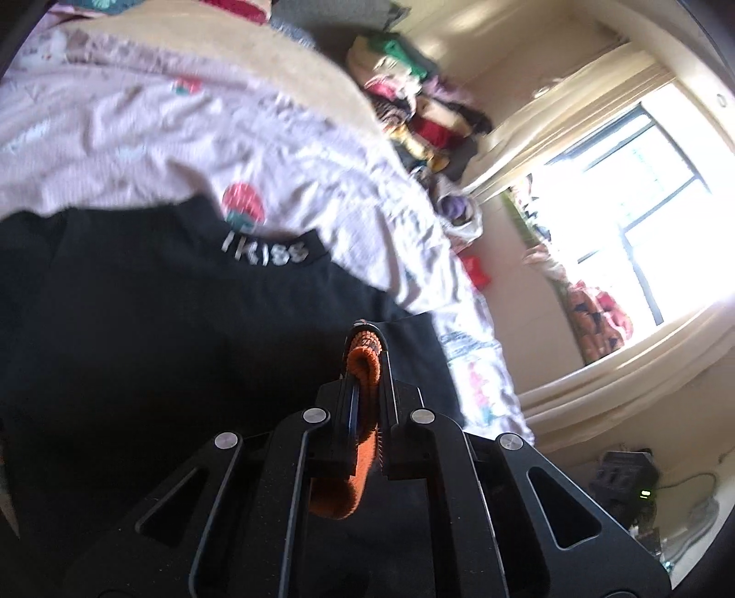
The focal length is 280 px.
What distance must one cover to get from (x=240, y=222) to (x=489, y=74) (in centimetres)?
267.8

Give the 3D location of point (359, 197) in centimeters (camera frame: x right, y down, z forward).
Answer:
(-1.3, -16.8, 48.0)

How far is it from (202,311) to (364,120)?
35.99 inches

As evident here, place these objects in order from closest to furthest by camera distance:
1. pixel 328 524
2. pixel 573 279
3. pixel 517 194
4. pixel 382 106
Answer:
pixel 328 524 → pixel 382 106 → pixel 573 279 → pixel 517 194

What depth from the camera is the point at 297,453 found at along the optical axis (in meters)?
0.064

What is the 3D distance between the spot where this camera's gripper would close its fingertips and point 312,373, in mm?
113

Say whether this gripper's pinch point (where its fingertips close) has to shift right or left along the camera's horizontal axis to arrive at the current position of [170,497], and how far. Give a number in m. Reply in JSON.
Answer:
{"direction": "left", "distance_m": 0.048}

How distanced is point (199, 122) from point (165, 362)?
31.0cm

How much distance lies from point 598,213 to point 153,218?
267.0 centimetres

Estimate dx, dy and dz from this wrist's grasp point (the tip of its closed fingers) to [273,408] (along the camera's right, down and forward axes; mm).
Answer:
(-68, 50, 57)

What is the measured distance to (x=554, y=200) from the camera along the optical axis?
1.838 m

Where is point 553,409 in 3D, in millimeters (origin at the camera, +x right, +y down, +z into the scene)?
(1004, 625, 1190)

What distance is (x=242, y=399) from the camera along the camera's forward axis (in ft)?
0.567

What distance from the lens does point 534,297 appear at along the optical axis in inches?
59.53

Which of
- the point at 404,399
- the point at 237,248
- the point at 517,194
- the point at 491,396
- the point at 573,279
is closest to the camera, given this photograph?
the point at 404,399

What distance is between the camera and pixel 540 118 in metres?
1.323

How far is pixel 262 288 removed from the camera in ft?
0.754

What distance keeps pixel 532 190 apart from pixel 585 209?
565 millimetres

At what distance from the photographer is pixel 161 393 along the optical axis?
0.435 ft

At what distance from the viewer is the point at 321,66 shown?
37.84 inches

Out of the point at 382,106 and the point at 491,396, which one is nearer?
the point at 491,396

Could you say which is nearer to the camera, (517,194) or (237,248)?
(237,248)

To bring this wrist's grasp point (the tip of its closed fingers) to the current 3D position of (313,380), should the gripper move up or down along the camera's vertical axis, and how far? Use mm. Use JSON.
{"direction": "down", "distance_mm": 38}

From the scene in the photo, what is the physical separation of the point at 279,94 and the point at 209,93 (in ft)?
0.505

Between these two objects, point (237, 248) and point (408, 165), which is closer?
point (237, 248)

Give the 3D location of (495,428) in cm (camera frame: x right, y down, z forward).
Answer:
(23.5, 24.8, 43.6)

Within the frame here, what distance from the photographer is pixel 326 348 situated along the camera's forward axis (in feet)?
0.824
